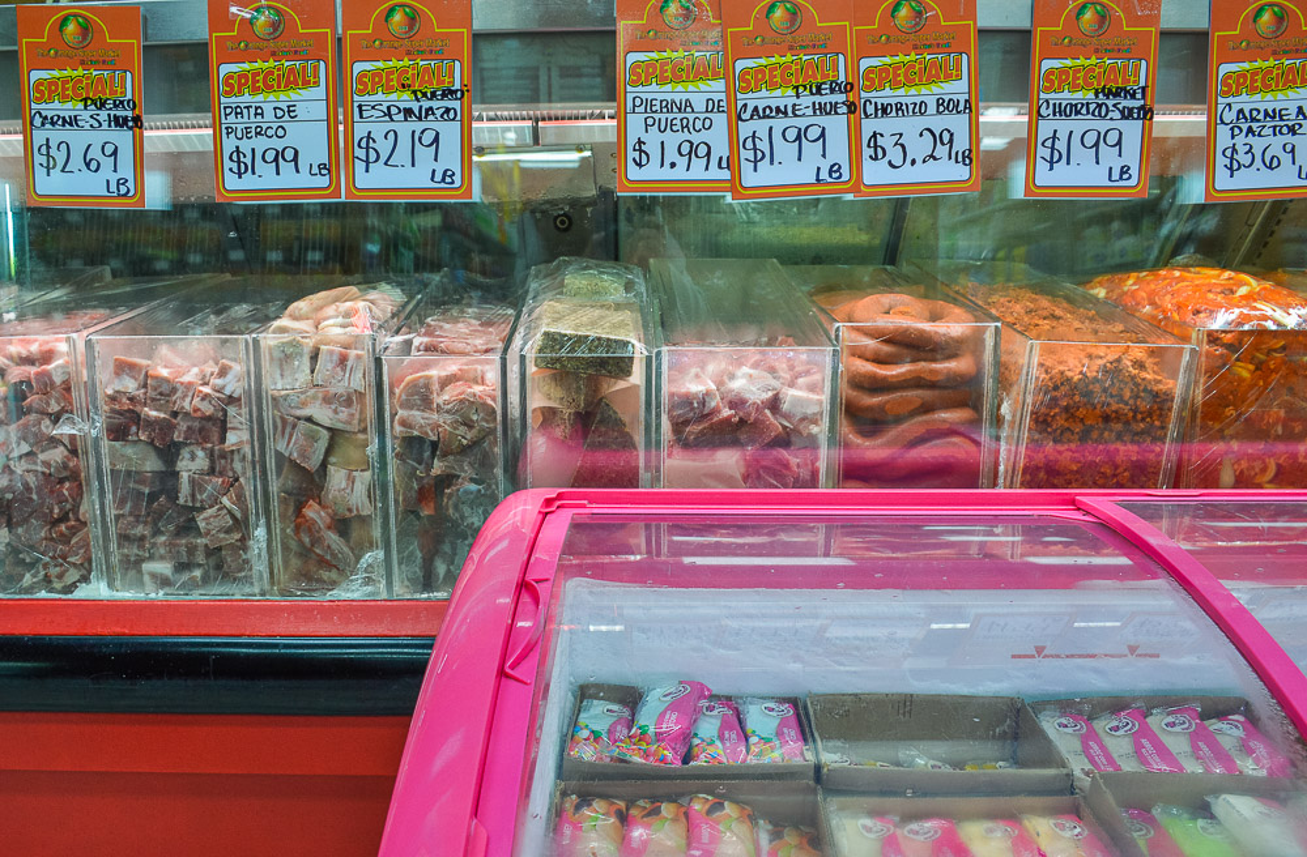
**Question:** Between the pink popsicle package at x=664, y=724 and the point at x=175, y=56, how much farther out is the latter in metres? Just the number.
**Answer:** 0.33

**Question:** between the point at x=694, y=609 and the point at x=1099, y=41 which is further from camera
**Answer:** point at x=1099, y=41

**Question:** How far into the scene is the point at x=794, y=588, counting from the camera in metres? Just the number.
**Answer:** 1.26

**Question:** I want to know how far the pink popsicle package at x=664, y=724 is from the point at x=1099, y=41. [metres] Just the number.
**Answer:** 1.06

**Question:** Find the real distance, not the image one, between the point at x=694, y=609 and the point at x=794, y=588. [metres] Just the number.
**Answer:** 0.12

